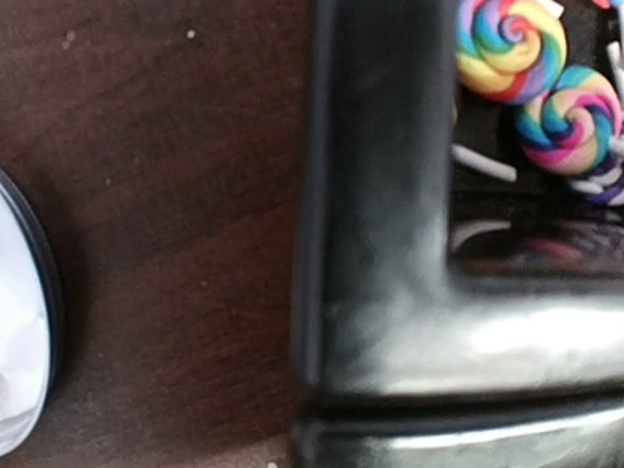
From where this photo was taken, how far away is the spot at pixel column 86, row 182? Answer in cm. 11
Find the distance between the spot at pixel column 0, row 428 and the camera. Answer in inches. 4
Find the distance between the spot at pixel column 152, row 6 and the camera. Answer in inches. 4
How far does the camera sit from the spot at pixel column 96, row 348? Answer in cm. 11
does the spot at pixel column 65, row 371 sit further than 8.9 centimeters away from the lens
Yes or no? yes
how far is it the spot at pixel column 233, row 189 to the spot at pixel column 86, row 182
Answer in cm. 3
